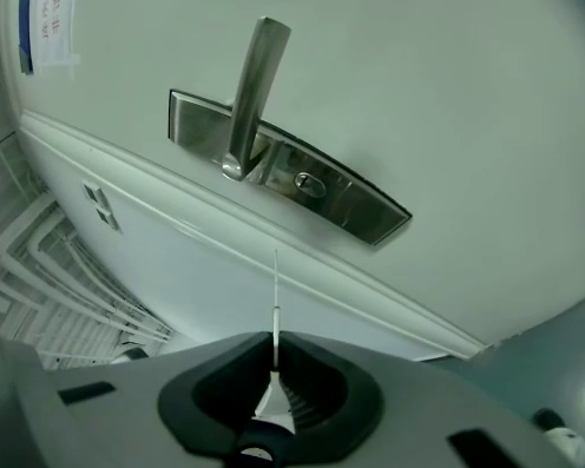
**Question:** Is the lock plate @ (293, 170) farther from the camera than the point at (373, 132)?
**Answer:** Yep.

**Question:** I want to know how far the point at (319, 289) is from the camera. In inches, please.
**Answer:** Estimated at 13.2 in.

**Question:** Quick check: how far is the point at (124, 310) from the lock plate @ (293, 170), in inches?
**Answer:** I'd say 112.9 in.

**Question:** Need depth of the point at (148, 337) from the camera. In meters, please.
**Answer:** Somewhere near 2.528 m.

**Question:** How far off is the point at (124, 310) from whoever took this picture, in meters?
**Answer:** Somewhere near 1.657 m.

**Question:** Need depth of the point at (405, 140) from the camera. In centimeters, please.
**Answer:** That's 15.0 cm.

